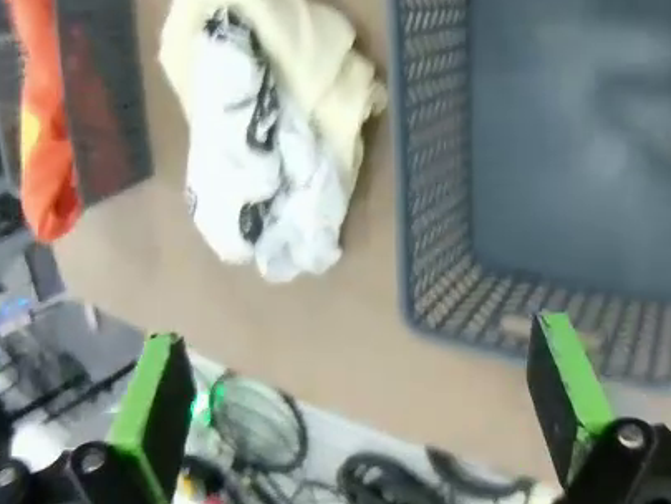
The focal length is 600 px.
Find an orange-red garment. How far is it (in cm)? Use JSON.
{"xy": [48, 198], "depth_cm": 64.9}
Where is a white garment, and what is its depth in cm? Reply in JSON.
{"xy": [267, 194], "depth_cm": 57.1}
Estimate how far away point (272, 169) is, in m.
0.555
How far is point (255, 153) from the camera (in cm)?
55.1
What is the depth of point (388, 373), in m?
0.670
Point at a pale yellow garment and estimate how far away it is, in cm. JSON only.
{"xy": [307, 37], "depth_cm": 50.5}
